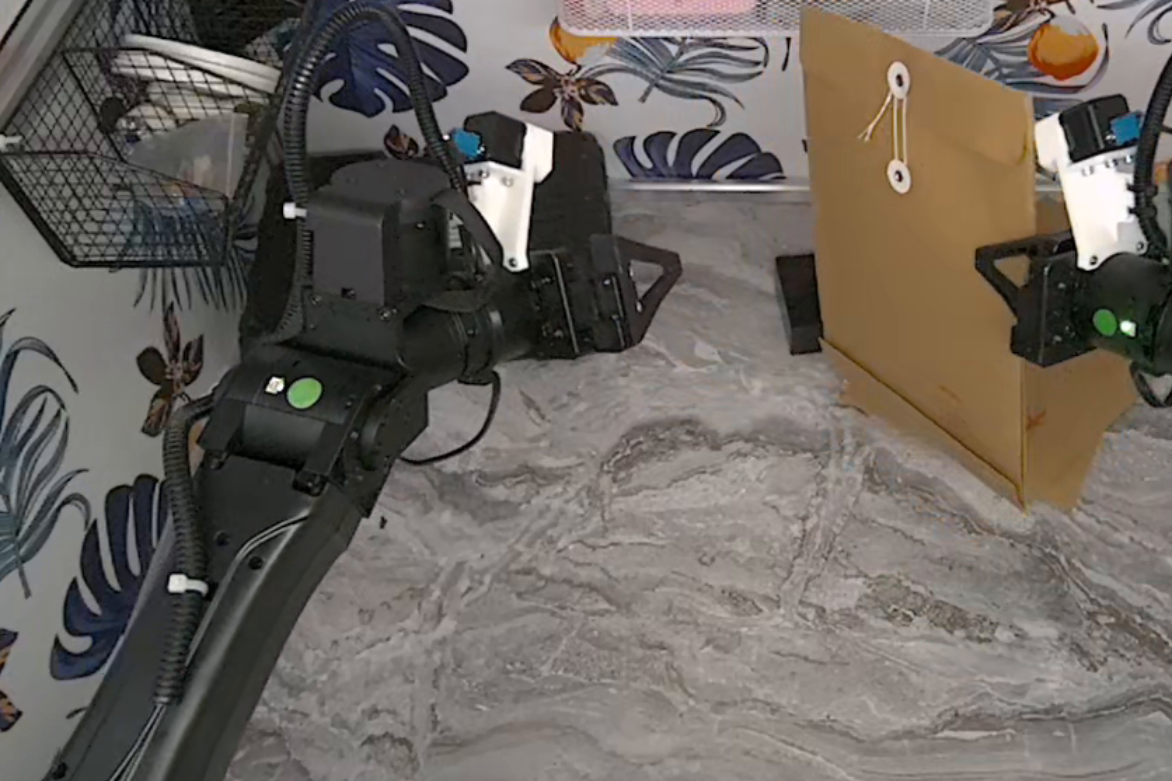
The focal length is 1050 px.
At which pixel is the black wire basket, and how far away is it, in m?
(111, 115), 0.858 m
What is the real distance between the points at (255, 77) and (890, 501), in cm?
66.3
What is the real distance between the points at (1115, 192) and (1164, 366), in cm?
10.2
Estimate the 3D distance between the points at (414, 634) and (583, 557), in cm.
15.7
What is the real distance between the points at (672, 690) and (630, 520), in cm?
16.6
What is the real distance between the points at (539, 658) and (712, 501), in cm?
20.9
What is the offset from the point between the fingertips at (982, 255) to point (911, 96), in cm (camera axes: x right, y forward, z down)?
-4.6, 0.3, -10.6
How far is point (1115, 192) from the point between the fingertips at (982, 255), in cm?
12.0
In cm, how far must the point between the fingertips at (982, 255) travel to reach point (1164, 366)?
16.5
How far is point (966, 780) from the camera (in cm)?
83.5
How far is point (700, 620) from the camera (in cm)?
91.5
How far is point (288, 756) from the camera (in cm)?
84.6
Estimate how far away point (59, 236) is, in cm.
78.8
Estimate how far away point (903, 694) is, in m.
0.873
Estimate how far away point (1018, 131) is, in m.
0.607
